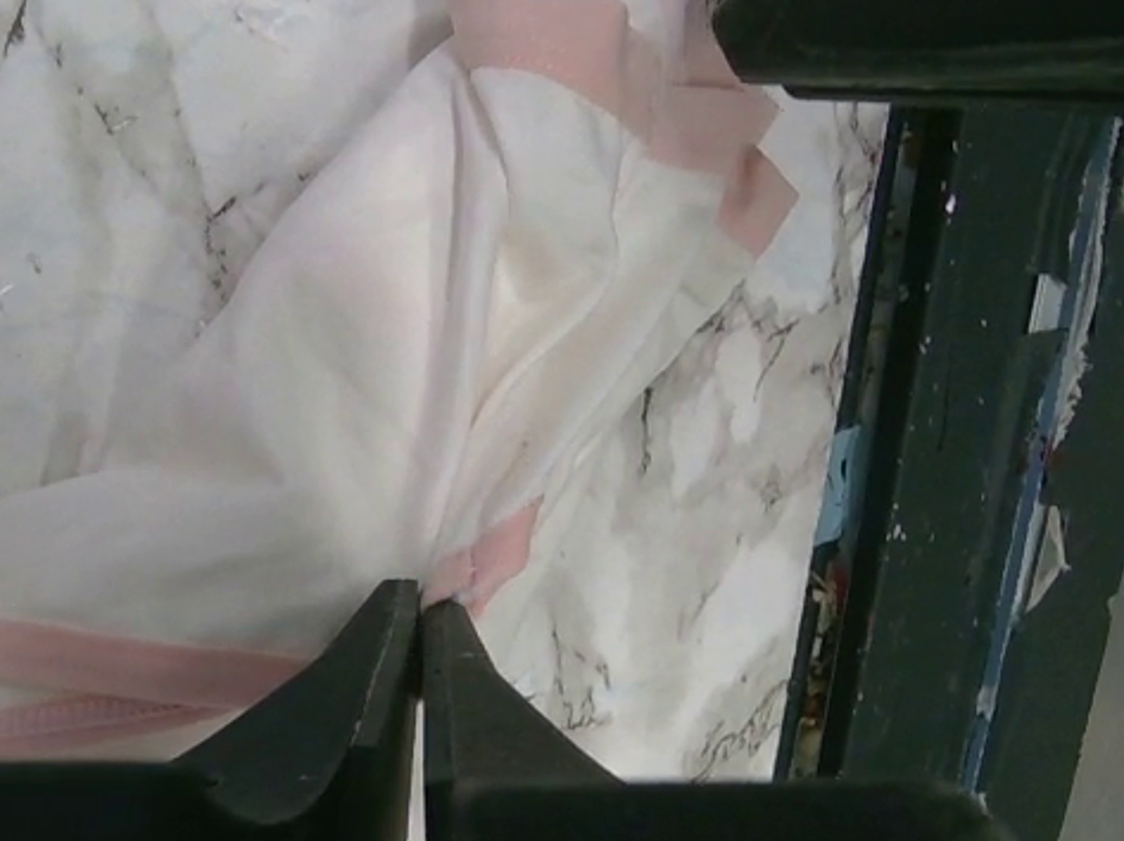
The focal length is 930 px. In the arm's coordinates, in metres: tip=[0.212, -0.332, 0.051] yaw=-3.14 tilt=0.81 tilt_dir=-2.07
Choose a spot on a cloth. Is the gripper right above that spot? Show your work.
Cloth: at (474, 291)
Going straight down, the gripper lands at: (340, 571)
Error right in the image ≈ 0.012 m
Error up in the image ≈ 0.052 m
Image right, in the arm's axes = (cos(yaw), sin(yaw)) = (cos(-3.14), sin(-3.14)) = (-1.000, -0.002)
Image up, in the arm's axes = (-sin(yaw), cos(yaw)) = (0.002, -1.000)
Move = error right × image right + error up × image up = 0.012 × (-1.000, -0.002) + 0.052 × (0.002, -1.000) = (-0.012, -0.052) m
Goal = tip + move = (0.212, -0.332) + (-0.012, -0.052) = (0.200, -0.384) m
Distance to move = √((-0.012)² + (-0.052)²) = 0.053 m
Lined up (within 0.02 m)? 0.053 ≥ 0.02, so no
